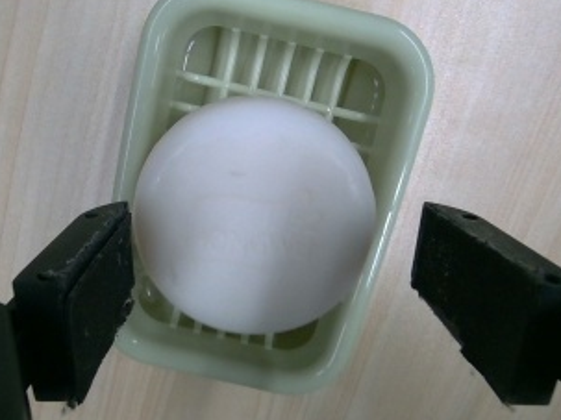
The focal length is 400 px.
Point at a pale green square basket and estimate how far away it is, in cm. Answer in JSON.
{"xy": [243, 39], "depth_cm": 12.8}
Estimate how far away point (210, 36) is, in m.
0.127
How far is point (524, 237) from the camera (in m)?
0.153
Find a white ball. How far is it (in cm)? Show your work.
Location: (254, 208)
Opposite edges: (134, 215), (374, 215)
Size in the image = 374 - 134 = 240 px
Actual size ~ 6.2 cm
Distance = focal length * actual size / size in the image = 400 * 6.2 / 240 = 10.3 cm
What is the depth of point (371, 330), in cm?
16.4
